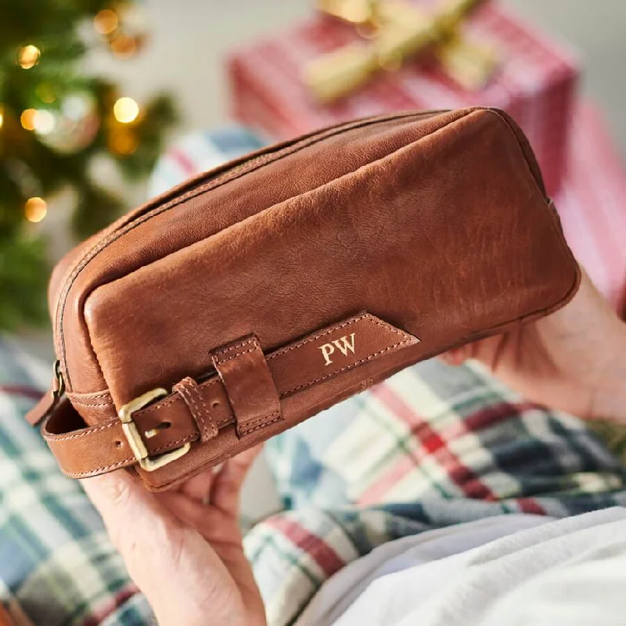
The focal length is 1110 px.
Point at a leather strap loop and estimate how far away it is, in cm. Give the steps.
Location: (223, 397)
Edges: (57, 457), (404, 332)
Span in pixels = √((404 - 57)² + (457 - 332)²) = 369 px
Actual span ≈ 16.6 cm
Distance from the camera = focal length · actual span / span in pixels = 1110 · 16.6 / 369 = 49.9 cm
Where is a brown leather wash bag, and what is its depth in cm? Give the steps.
Location: (296, 288)
Edges: (30, 417), (538, 178)
Span in pixels = √((538 - 30)² + (417 - 178)²) = 561 px
Actual span ≈ 25.7 cm
Distance from the camera = focal length · actual span / span in pixels = 1110 · 25.7 / 561 = 50.9 cm
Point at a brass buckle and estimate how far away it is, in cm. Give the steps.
Location: (138, 437)
Edges: (133, 400), (159, 467)
Span in pixels = √((159 - 133)² + (467 - 400)²) = 72 px
Actual span ≈ 3.1 cm
Distance from the camera = focal length · actual span / span in pixels = 1110 · 3.1 / 72 = 47.8 cm
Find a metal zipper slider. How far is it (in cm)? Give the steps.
Location: (48, 397)
Edges: (33, 425), (60, 361)
Span in pixels = √((60 - 33)² + (425 - 361)²) = 69 px
Actual span ≈ 3.3 cm
Distance from the camera = focal length · actual span / span in pixels = 1110 · 3.3 / 69 = 53.1 cm
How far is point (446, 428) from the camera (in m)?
0.627
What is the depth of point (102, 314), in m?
0.477
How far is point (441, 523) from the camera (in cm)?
57.3
